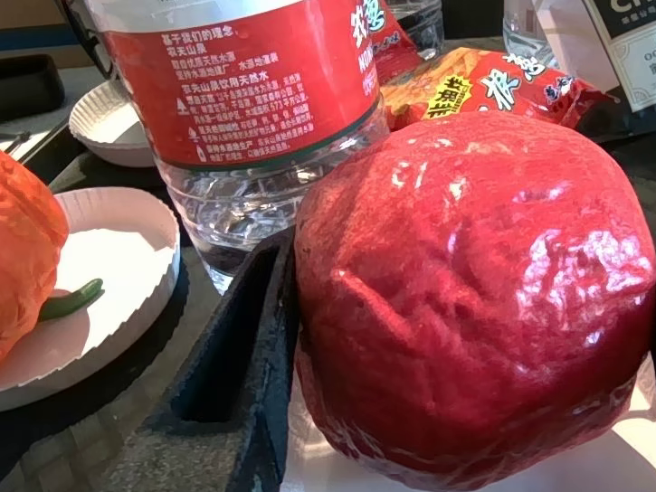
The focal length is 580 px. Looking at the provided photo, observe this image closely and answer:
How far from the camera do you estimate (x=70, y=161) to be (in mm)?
346

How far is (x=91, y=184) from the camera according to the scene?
0.320 m

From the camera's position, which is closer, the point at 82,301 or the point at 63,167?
the point at 82,301

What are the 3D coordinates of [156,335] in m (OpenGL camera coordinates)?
(-0.059, -0.032, -0.221)

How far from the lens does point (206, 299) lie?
23.1cm

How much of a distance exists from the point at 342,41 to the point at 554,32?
164 mm

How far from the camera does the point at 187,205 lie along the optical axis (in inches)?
7.19

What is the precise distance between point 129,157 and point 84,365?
13.9cm

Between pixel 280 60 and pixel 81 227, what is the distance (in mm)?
161

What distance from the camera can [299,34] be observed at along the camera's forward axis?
147 mm

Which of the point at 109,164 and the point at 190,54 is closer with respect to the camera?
the point at 190,54

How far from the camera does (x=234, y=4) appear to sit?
14.0 centimetres

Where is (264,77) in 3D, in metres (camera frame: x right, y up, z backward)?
(-0.015, 0.042, -0.151)

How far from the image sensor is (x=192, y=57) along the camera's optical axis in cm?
14.8

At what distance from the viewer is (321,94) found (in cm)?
15.8

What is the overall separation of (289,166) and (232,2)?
1.74 inches

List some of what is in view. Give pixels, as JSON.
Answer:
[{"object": "red snack pack", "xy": [483, 89]}, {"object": "water bottle", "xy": [248, 73]}]

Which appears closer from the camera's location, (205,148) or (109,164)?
(205,148)
